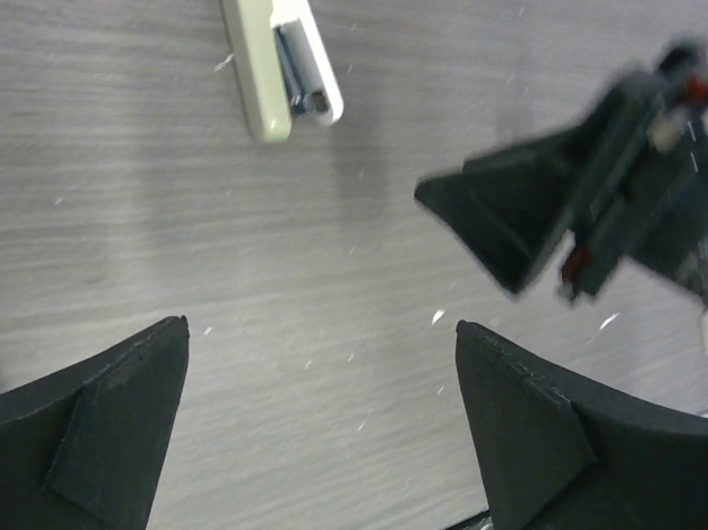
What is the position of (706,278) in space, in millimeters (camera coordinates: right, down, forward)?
(128, 5, 182)

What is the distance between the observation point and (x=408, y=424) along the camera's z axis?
0.389 meters

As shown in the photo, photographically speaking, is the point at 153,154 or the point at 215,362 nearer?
the point at 153,154

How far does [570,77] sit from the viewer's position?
1.459 feet

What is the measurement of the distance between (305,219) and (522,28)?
0.827 feet

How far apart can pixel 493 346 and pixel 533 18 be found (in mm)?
391

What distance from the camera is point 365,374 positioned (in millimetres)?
362

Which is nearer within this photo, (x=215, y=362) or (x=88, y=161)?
(x=88, y=161)

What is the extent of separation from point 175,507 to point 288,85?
0.269 meters

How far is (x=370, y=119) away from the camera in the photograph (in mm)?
340

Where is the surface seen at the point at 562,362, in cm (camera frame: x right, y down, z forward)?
(20.4, 9.6, 48.5)

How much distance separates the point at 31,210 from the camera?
0.240 metres

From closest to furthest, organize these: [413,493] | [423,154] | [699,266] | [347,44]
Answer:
[699,266]
[347,44]
[423,154]
[413,493]

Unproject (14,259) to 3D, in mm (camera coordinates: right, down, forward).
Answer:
(-175, -3, 238)

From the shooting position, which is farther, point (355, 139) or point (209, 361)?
point (355, 139)

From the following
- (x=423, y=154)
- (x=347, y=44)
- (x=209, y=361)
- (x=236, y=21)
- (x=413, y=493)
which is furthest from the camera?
(x=413, y=493)

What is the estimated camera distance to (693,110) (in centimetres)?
16.7

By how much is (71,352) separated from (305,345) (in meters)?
0.144

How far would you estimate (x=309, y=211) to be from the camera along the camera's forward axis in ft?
1.060

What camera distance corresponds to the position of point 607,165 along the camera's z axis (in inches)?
6.88

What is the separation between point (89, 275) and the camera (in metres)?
0.258

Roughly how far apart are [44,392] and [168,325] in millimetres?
48

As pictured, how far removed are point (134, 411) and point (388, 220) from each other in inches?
10.76
